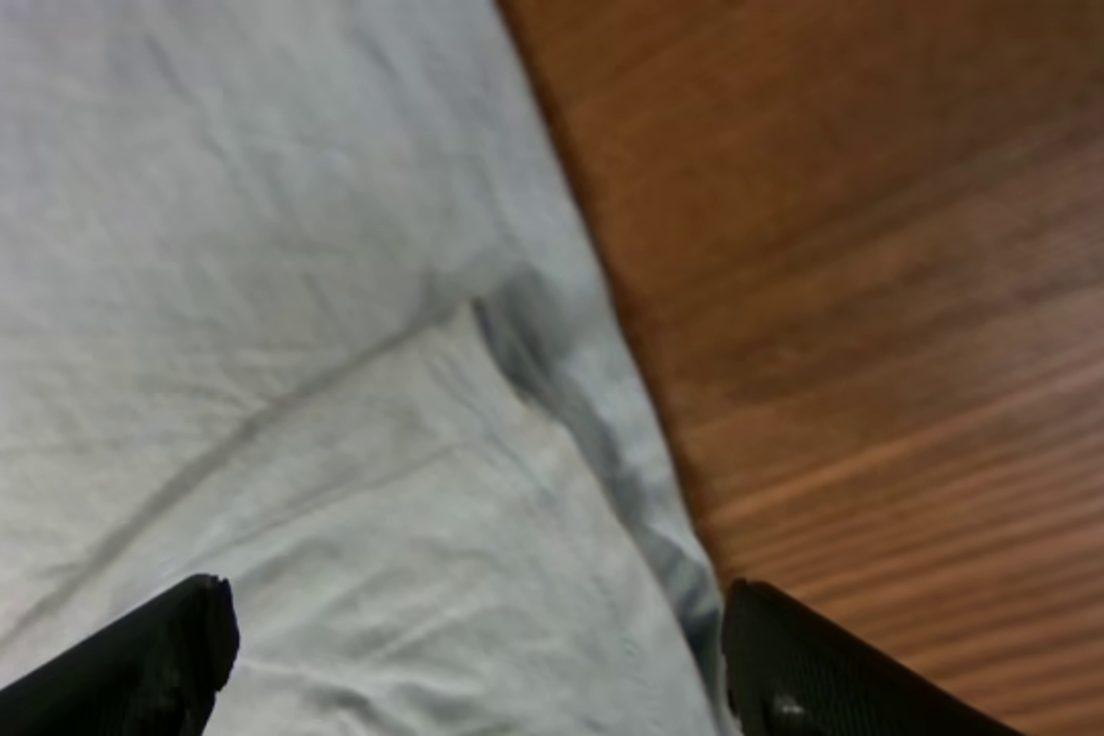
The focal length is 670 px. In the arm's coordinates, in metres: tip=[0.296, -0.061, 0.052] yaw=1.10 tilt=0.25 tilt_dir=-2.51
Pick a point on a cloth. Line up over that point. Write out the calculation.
Cloth: at (168, 193)
Where the gripper would land: (542, 431)
Error right in the picture ≈ -0.093 m
Error up in the picture ≈ 0.053 m
Picture right, in the arm's axes = (cos(yaw), sin(yaw)) = (cos(1.10), sin(1.10)) = (0.454, 0.891)
Picture up, in the arm's axes = (-sin(yaw), cos(yaw)) = (-0.891, 0.454)
Move = error right × picture right + error up × picture up = -0.093 × (0.454, 0.891) + 0.053 × (-0.891, 0.454) = (-0.089, -0.059) m
New position = tip + move = (0.296, -0.061) + (-0.089, -0.059) = (0.207, -0.120) m
Distance to move = √((-0.089)² + (-0.059)²) = 0.107 m
Lined up before the move (within 0.02 m)? 0.107 ≥ 0.02, so no
